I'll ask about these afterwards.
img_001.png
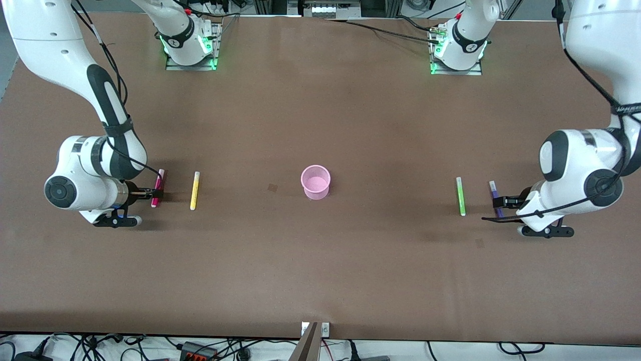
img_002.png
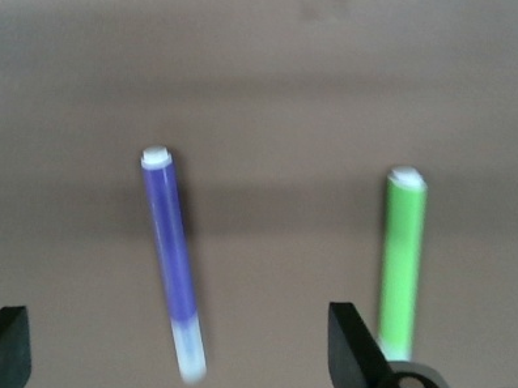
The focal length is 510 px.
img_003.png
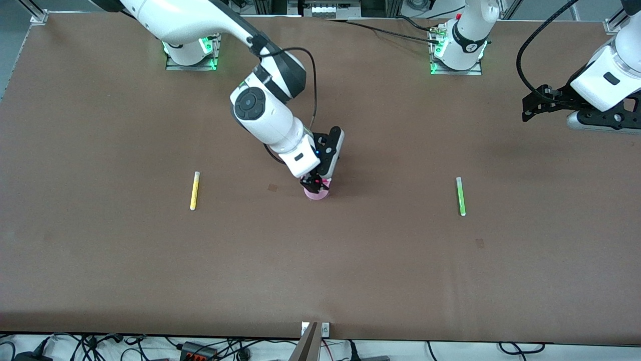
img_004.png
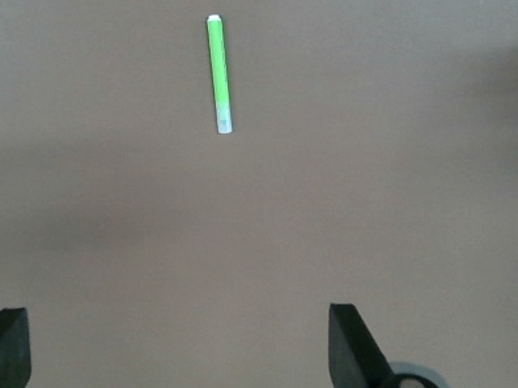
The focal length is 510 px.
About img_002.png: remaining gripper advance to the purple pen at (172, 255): 10 centimetres.
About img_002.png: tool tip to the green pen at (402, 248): 14 centimetres.
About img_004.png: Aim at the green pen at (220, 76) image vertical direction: Up.
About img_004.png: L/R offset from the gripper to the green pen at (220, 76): 2 centimetres to the right.
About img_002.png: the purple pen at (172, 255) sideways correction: 1 centimetre to the left.
